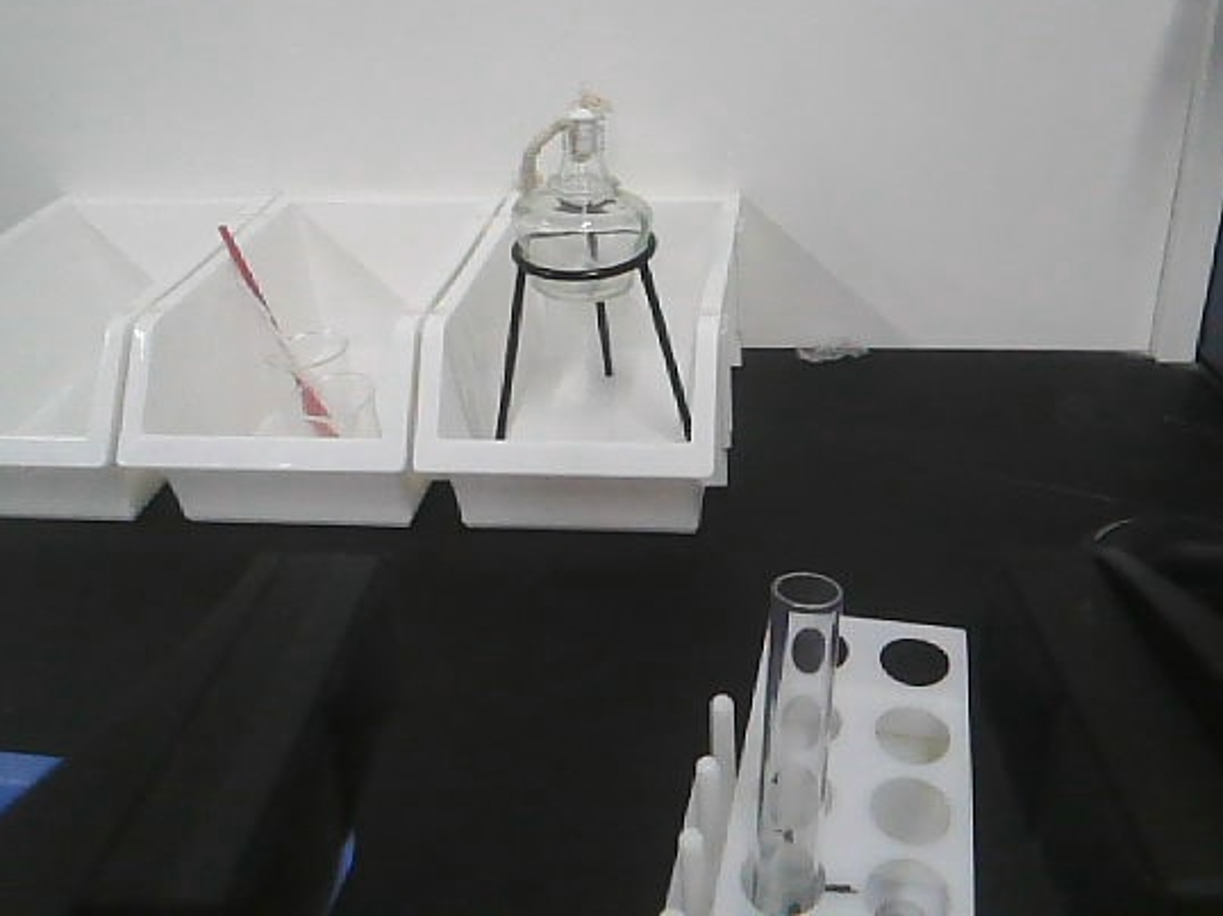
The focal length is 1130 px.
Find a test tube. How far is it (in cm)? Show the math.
Location: (785, 869)
Edge pixels: (761, 742), (827, 746)
Apparent size = sqrt((827 - 761)^2 + (746 - 742)^2) = 66 px
True size: about 1.8 cm
Distance from the camera = focal length * true size / apparent size = 1130 * 1.8 / 66 = 30.8 cm
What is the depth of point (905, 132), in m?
0.702
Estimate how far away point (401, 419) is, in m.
0.572
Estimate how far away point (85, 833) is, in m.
0.074
